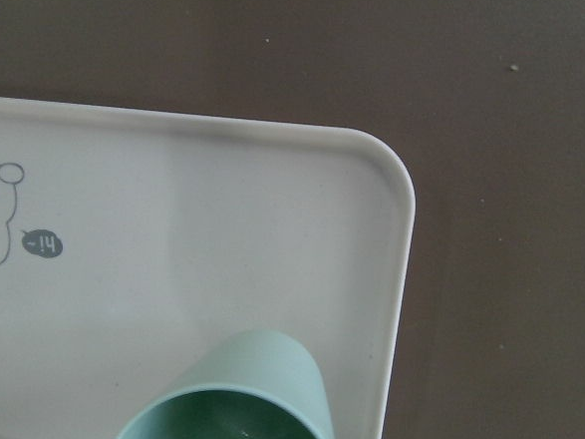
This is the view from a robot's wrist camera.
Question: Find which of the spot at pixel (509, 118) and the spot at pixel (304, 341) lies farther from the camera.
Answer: spot at pixel (304, 341)

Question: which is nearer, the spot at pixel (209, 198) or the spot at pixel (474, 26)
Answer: spot at pixel (474, 26)

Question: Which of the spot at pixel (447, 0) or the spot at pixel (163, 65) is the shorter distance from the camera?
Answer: spot at pixel (447, 0)

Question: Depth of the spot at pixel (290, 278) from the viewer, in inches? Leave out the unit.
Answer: 9.0

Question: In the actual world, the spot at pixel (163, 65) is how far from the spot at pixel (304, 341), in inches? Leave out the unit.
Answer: 6.2

